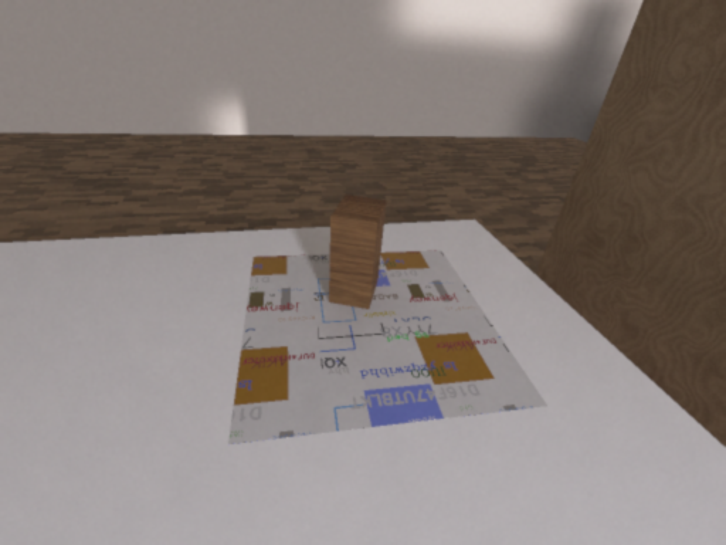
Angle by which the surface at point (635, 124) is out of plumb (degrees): 0 degrees
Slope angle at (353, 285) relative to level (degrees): 90 degrees
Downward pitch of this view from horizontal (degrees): 34 degrees
